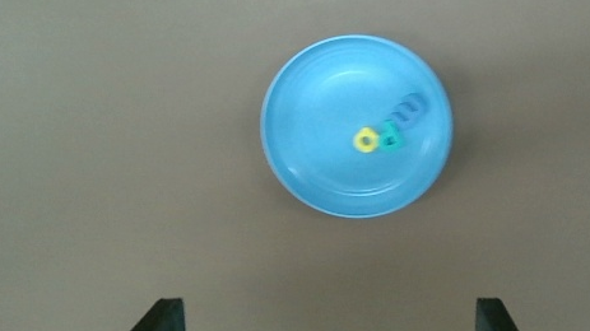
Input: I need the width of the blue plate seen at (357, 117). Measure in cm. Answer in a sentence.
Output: From the image, the width of the blue plate seen at (357, 117) is estimated at 19.9 centimetres.
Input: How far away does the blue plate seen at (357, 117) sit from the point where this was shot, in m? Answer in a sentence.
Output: The blue plate seen at (357, 117) appears at a camera distance of 0.536 metres.
